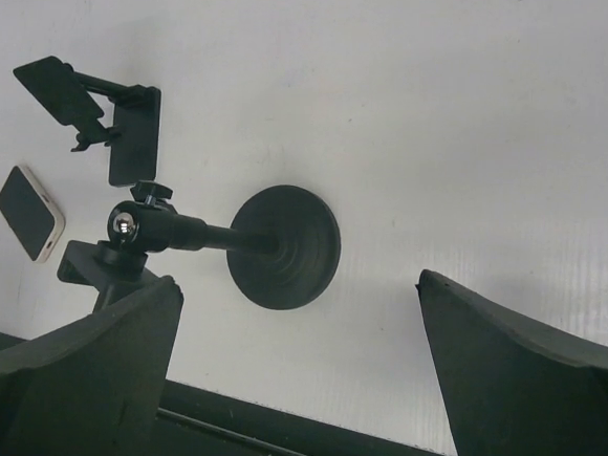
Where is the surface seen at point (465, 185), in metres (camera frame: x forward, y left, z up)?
(0.308, -0.122, 0.032)

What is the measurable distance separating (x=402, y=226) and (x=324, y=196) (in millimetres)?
74

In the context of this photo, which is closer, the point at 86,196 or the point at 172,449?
the point at 172,449

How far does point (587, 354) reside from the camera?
2.88 inches

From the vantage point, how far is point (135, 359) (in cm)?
10.9

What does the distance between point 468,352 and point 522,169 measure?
23.0 centimetres

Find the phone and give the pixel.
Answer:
[27, 213]

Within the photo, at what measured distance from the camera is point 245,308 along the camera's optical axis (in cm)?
38.4

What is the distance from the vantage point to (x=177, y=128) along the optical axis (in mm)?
455

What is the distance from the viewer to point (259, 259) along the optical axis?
0.365 meters

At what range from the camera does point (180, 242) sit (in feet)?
0.789

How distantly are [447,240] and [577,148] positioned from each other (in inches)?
4.16

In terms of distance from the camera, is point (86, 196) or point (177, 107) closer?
point (177, 107)

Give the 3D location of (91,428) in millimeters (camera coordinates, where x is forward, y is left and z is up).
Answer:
(86, 45, -43)

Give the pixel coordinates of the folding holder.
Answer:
(124, 123)

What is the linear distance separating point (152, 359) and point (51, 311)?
0.491 m

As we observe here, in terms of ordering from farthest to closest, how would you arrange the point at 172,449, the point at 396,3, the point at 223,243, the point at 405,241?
the point at 172,449
the point at 396,3
the point at 405,241
the point at 223,243

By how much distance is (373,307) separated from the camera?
1.076ft

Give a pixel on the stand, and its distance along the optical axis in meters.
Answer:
(281, 246), 0.356 meters

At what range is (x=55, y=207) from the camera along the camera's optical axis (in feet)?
1.749
